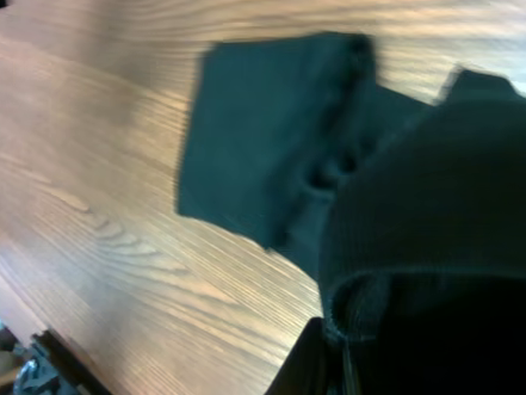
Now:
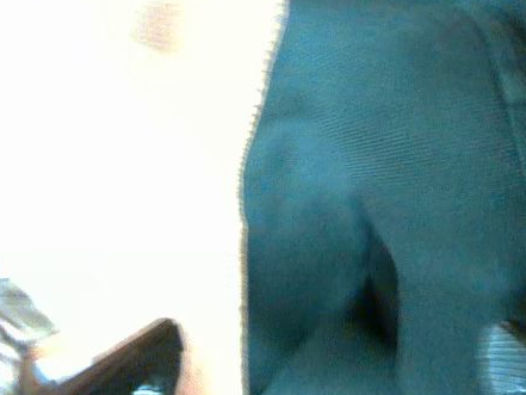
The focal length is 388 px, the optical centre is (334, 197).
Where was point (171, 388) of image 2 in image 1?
on the gripper
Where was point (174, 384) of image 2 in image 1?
on the gripper
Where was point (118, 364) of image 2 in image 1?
on the gripper
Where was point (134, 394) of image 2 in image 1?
on the gripper
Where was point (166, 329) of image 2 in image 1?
on the gripper
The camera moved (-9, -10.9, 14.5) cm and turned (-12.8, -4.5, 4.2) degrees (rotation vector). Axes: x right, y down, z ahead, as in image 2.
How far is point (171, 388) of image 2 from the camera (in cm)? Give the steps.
Match in image 1: it moves with the camera, so can't triangulate
Estimated depth ≈ 8.9 cm
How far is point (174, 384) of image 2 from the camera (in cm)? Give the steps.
Match in image 1: it moves with the camera, so can't triangulate
Estimated depth ≈ 9.1 cm
